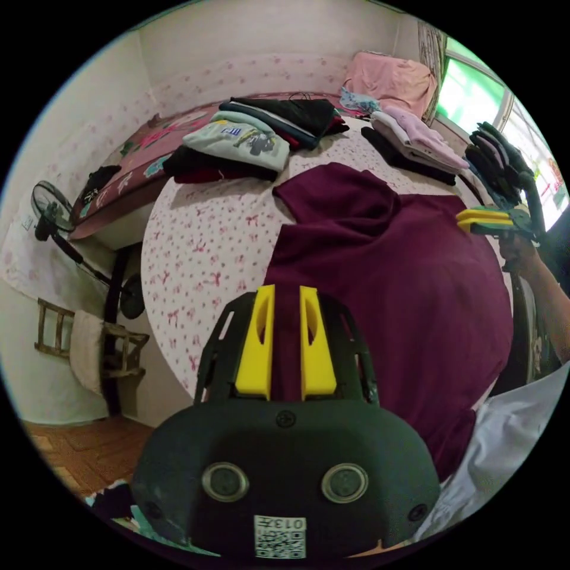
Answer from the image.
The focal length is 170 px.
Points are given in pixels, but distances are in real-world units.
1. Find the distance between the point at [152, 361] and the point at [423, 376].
1588 millimetres
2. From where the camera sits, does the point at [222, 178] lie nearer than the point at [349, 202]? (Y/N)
N
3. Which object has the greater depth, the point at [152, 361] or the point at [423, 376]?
the point at [152, 361]
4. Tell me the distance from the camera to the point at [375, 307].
248 millimetres
